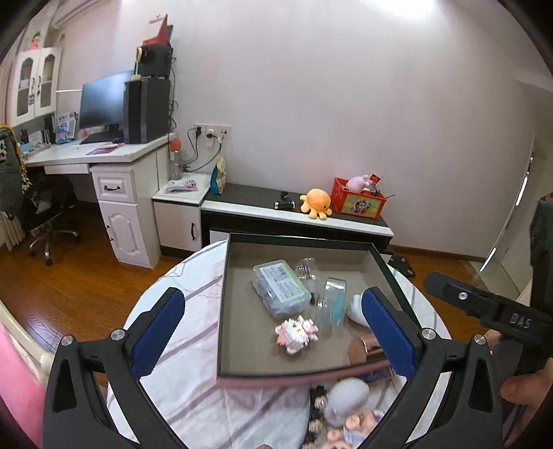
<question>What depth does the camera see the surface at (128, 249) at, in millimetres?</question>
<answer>1078 mm</answer>
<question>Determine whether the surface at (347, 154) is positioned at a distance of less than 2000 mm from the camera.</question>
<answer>yep</answer>
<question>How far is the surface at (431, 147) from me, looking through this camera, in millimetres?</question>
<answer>1210 mm</answer>
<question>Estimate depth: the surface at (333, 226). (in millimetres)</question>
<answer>1152 mm</answer>
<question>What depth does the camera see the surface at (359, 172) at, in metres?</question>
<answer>1.367 m</answer>
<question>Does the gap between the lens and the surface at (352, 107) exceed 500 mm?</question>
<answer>yep</answer>
